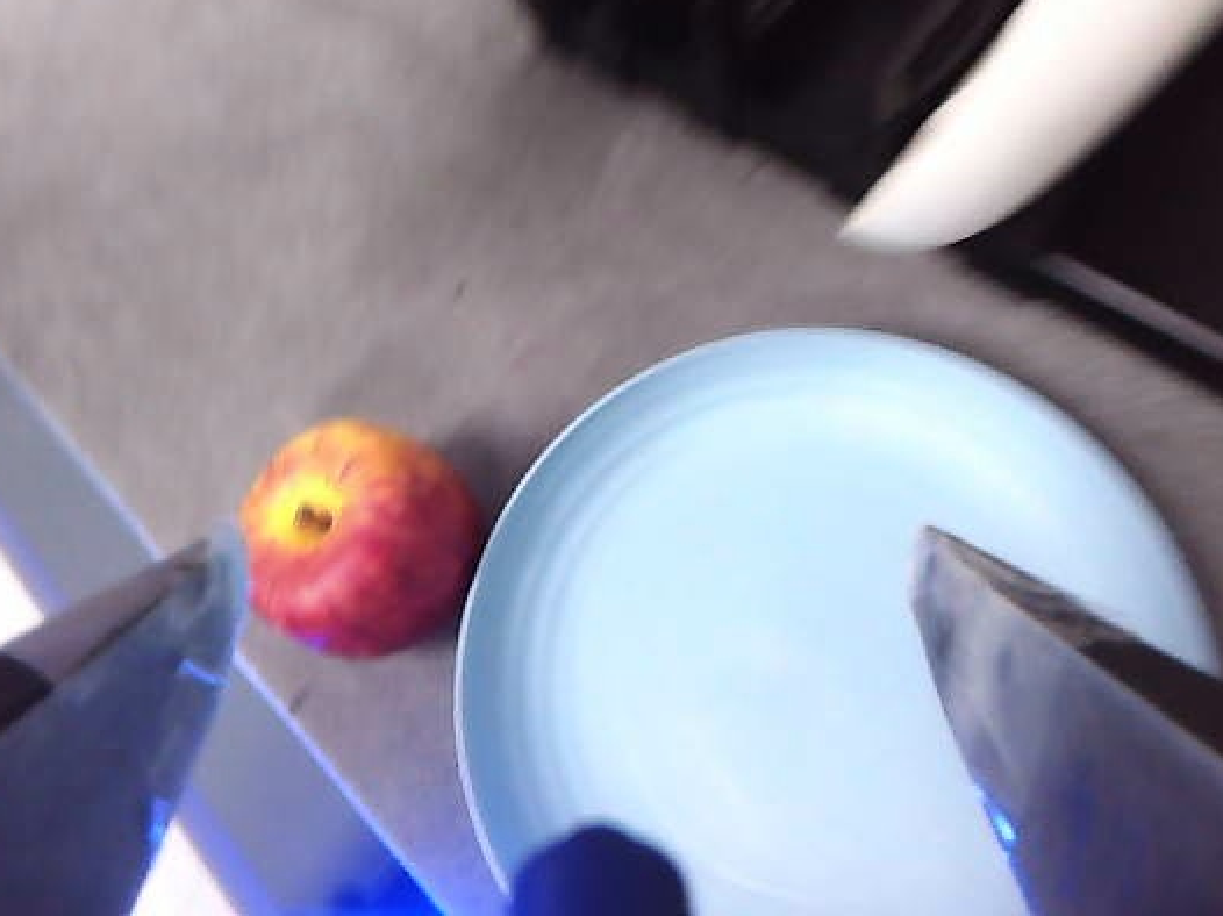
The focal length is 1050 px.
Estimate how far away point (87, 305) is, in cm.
47.5
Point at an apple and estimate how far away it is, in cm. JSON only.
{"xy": [361, 521], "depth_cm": 30.9}
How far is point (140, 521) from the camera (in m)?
0.416
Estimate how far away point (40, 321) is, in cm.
48.1
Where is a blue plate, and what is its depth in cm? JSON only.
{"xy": [691, 670], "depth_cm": 31.7}
